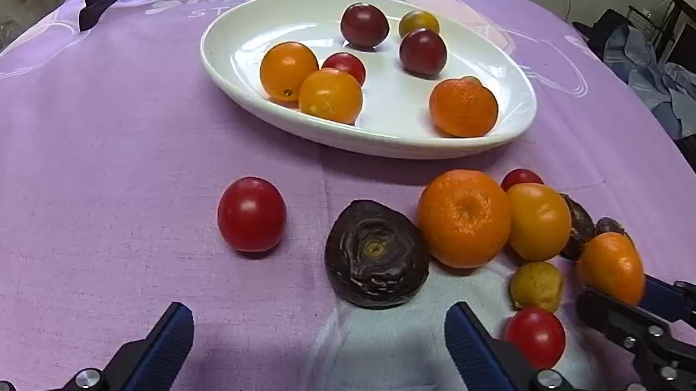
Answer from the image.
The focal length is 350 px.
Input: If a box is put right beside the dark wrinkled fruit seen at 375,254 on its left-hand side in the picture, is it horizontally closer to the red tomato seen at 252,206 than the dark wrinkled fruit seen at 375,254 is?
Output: yes
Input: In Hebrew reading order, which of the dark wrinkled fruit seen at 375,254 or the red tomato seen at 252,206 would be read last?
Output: the red tomato
